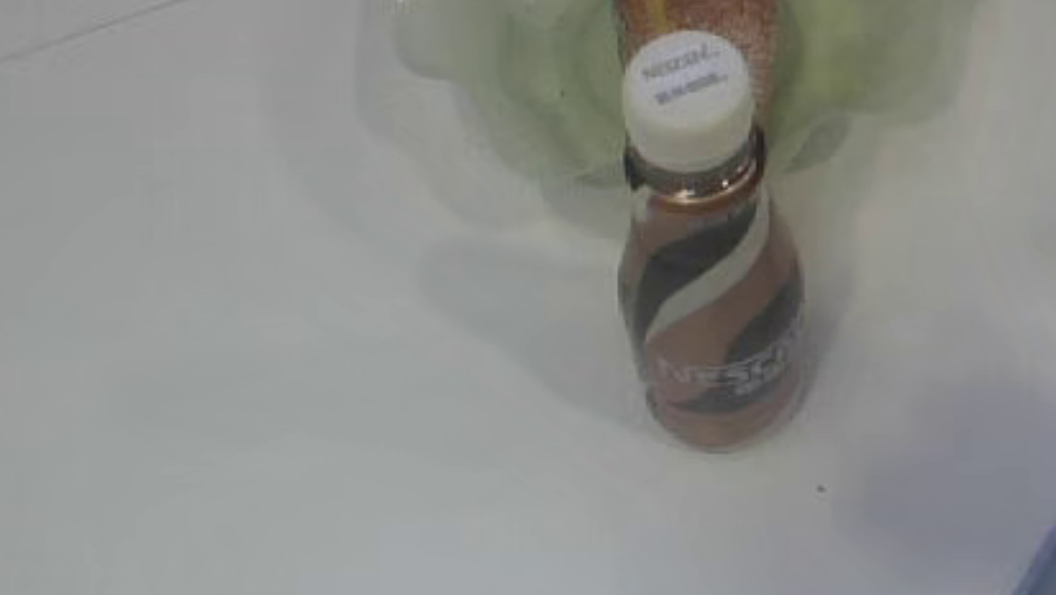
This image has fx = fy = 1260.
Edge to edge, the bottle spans 47 mm.
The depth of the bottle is 345 mm.
